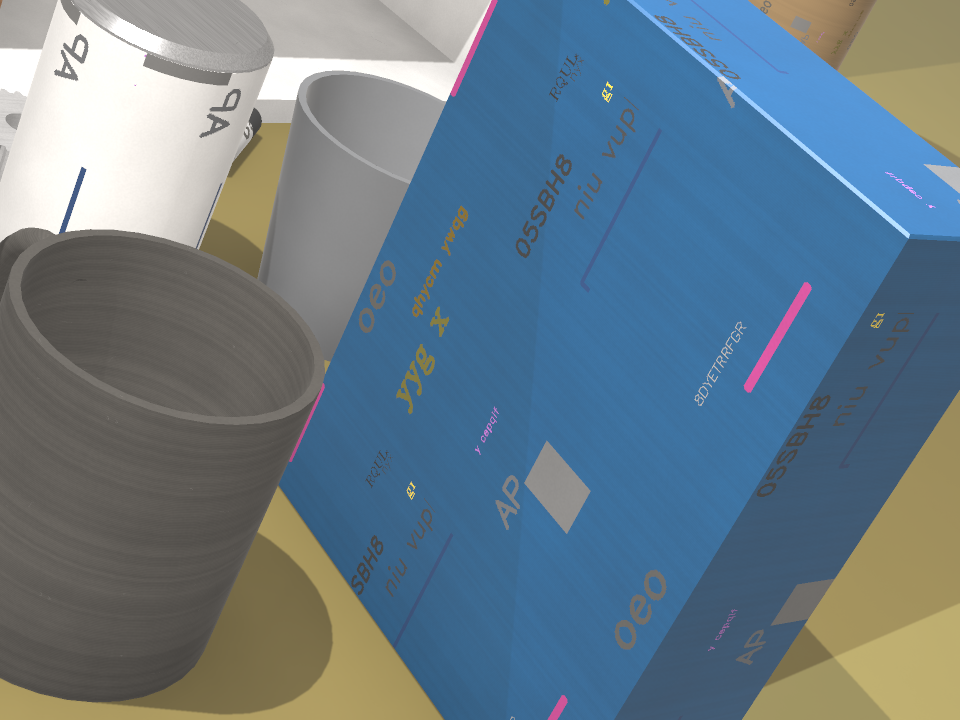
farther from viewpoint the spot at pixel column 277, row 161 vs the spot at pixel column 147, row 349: the spot at pixel column 277, row 161
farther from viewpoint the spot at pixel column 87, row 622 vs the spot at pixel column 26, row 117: the spot at pixel column 26, row 117
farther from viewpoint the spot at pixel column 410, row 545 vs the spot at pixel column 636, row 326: the spot at pixel column 410, row 545
